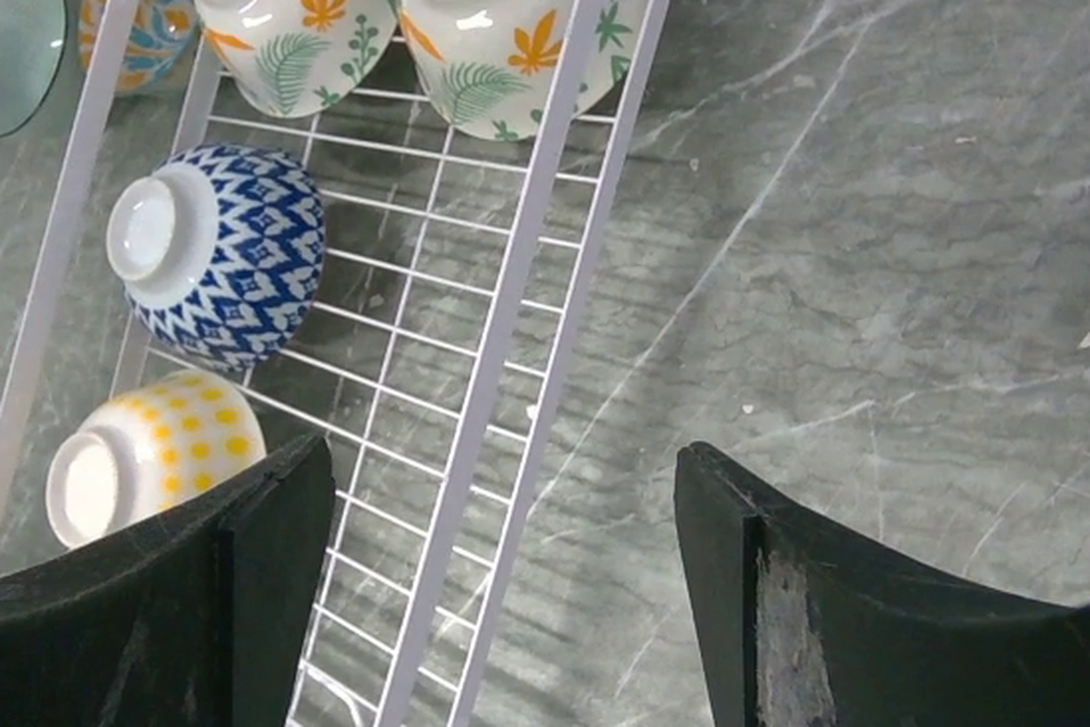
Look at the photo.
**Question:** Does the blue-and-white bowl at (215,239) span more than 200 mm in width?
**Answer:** No.

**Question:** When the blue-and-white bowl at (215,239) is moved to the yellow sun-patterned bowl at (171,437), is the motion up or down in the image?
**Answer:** down

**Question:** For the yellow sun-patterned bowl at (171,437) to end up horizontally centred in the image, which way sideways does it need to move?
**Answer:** right

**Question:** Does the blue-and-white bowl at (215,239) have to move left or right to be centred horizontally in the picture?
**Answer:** right

